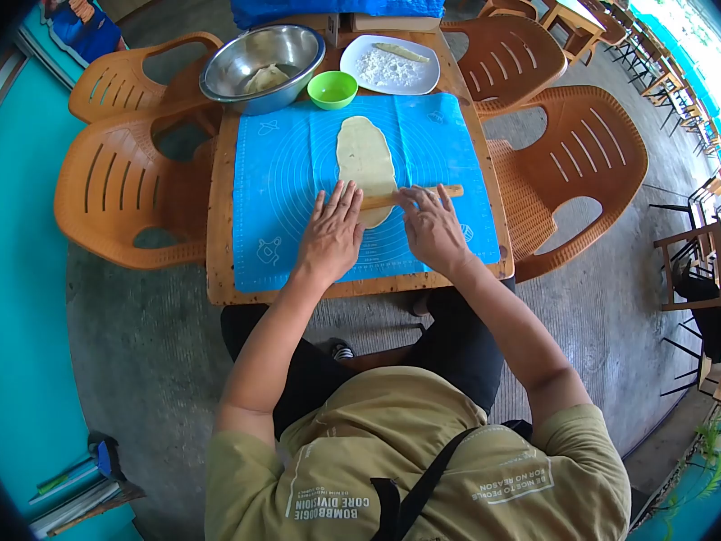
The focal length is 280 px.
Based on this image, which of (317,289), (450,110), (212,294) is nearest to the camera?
(317,289)

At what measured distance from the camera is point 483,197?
1.643 feet

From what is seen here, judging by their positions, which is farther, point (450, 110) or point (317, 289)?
point (450, 110)

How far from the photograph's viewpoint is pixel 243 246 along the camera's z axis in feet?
1.539

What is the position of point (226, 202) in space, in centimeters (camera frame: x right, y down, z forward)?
(-25.8, -12.9, 47.7)

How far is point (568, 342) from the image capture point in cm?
106.8

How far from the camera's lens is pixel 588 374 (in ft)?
3.467

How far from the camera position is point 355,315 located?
1.059 m

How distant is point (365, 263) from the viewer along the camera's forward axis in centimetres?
47.5

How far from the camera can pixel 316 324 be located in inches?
41.28

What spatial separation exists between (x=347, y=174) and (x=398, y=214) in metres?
0.122

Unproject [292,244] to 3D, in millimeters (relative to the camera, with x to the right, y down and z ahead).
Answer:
(-119, -46, 472)

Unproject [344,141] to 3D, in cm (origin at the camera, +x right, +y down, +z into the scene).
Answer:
(-3.3, -25.2, 50.3)

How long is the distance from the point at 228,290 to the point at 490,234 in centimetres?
50.2

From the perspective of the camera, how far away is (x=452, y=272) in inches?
15.14

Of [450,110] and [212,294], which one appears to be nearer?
[212,294]

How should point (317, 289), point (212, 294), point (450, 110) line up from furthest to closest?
1. point (450, 110)
2. point (212, 294)
3. point (317, 289)

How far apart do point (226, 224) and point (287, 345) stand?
0.262m

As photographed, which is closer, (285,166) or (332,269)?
(332,269)

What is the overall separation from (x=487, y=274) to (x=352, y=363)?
367mm

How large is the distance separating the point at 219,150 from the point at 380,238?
1.274ft

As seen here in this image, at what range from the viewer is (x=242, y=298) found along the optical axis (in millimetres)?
458

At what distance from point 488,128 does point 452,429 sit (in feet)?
4.535
